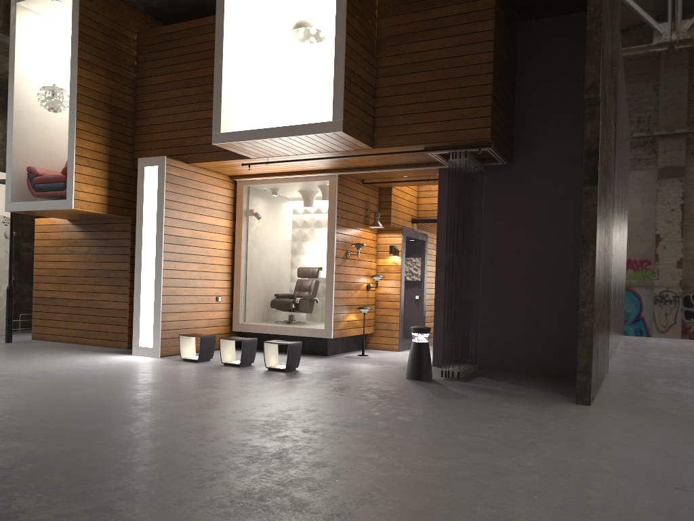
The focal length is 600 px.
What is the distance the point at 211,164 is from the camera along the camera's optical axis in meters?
9.61

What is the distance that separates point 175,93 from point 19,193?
307 centimetres

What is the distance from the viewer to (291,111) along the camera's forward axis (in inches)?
380

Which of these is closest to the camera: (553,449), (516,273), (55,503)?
(55,503)

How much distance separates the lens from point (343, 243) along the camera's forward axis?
10101 mm

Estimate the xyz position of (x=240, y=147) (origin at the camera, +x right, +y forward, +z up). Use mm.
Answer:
(-1486, 8358, 1989)

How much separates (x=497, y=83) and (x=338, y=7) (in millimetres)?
2220

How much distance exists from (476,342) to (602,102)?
3.57 m

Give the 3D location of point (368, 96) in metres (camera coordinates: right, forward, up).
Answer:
(0.28, 7.98, 2.58)

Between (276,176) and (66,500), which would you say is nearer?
(66,500)

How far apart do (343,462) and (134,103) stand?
27.1 ft

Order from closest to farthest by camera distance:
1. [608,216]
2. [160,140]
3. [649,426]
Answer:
[649,426] → [608,216] → [160,140]

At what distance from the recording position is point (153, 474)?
3.64 metres

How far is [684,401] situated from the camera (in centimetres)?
682

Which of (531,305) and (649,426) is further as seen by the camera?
(531,305)

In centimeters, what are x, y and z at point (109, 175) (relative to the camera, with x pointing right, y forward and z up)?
(-383, 969, 186)

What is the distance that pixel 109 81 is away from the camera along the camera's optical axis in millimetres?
9636

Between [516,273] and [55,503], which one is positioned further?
[516,273]

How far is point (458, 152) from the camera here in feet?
27.1

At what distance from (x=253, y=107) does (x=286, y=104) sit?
92 cm

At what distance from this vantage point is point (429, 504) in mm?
3285

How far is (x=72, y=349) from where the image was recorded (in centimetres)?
987

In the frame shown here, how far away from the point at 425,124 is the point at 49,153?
6.64m
